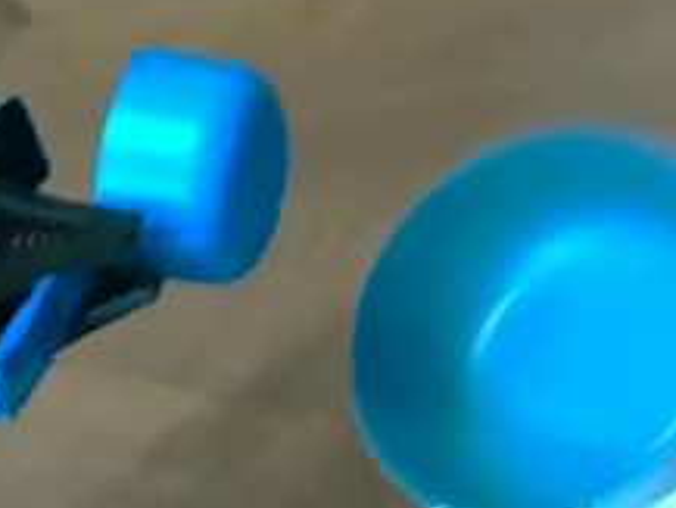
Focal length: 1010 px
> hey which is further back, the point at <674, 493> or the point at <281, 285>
the point at <281, 285>
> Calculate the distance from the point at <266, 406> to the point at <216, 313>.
9.3 centimetres
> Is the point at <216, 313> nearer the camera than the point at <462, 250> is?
no
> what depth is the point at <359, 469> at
55.7 centimetres
